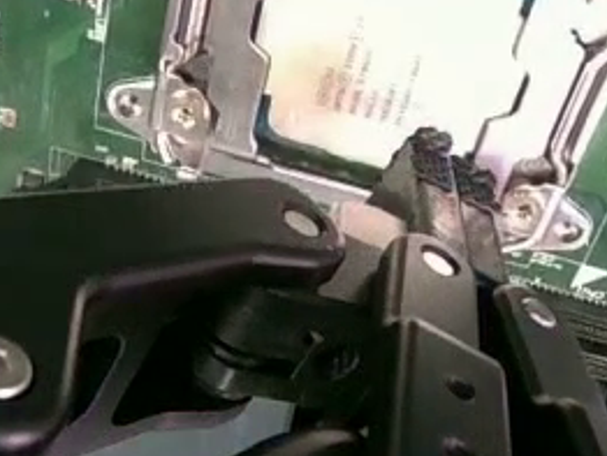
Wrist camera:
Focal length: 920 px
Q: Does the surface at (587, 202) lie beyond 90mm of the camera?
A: Yes.
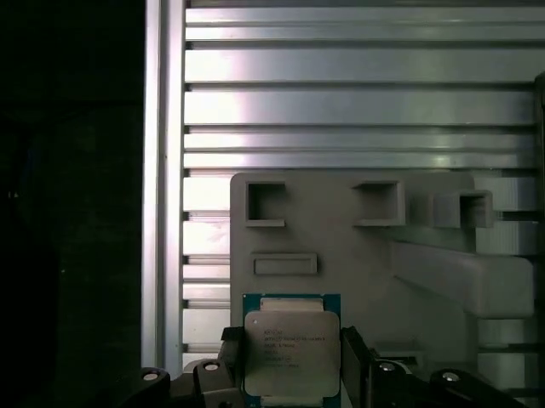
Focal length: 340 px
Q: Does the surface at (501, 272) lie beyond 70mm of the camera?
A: Yes.
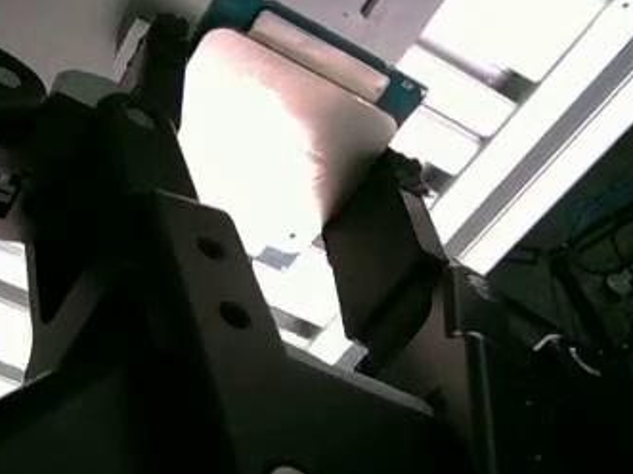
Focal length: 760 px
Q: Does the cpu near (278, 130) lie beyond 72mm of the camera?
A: Yes.
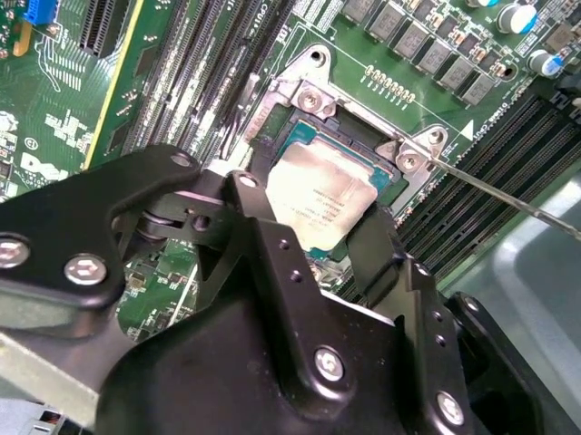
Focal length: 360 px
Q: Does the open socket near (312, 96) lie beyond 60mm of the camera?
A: Yes.
